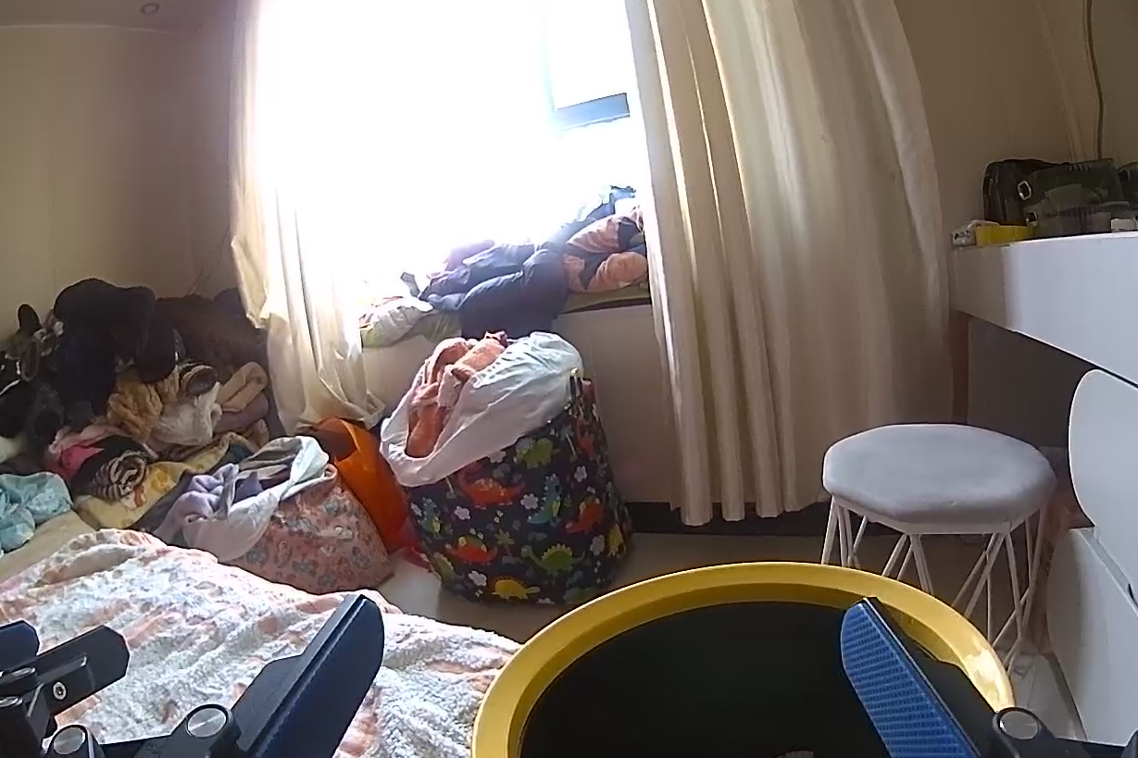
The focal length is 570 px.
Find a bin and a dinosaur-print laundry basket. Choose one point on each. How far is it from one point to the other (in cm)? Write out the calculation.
Bin: pixel (650, 704), depth ≈ 36.0 cm
Dinosaur-print laundry basket: pixel (531, 521), depth ≈ 122.3 cm
Offset in the image plane ≈ 20.3 cm
Depth offset = 122.3 - 36.0 = 86.3 cm
Total distance = sqrt(offset in the image plane^2 + depth offset^2) = sqrt(20.3^2 + 86.3^2) = 88.7 cm
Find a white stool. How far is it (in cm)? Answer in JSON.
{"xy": [918, 478], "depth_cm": 66.9}
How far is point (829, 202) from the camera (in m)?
1.10
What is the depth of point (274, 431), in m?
1.74
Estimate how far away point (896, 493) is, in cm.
64.4
